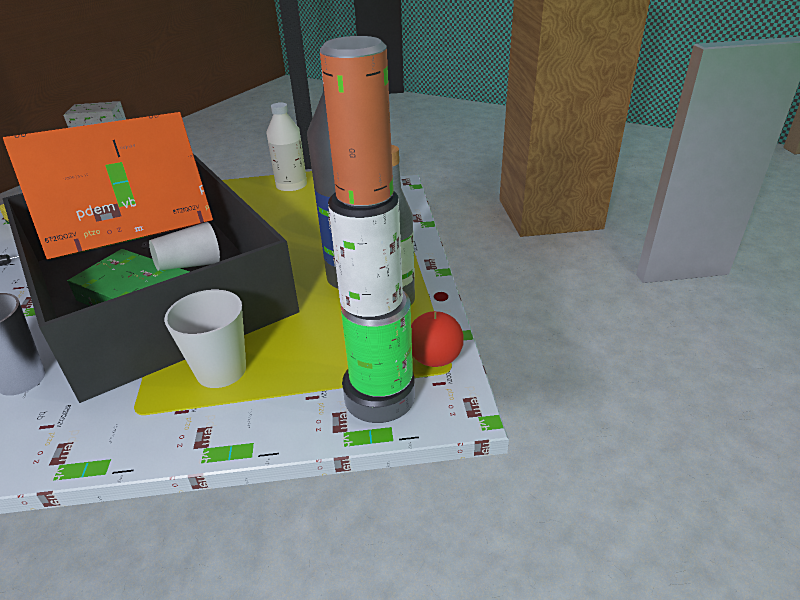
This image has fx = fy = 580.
Which is the more distant of the box at column 108, row 182 and the can at column 367, row 256? Tell me briefly.
The box, by depth.
Which is the more distant of the point at column 395, row 147 and the cup at column 185, row 248? Tell me briefly.
The cup at column 185, row 248, by depth.
Which is the more distant of the point at column 234, row 277 and the point at column 687, row 576? Tell me briefly.
The point at column 687, row 576, by depth.
